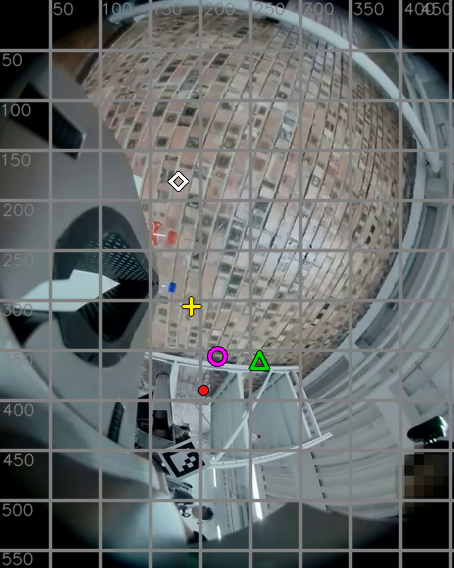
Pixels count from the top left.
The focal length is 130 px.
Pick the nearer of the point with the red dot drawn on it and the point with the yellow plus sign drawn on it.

point with the yellow plus sign drawn on it

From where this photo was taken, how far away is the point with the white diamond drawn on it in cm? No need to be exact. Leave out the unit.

40

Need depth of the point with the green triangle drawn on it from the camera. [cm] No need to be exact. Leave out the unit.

91

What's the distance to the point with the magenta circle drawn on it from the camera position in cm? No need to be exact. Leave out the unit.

84

